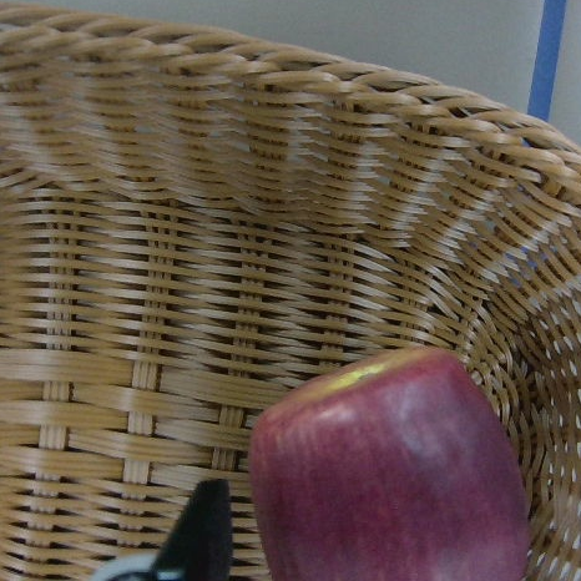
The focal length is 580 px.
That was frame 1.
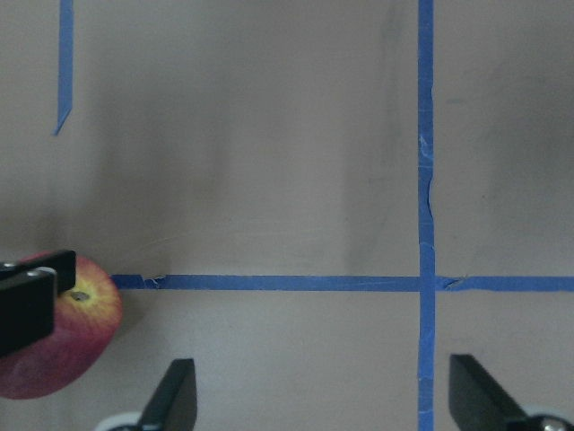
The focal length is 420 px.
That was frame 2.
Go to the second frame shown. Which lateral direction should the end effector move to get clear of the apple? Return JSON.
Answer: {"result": "right"}
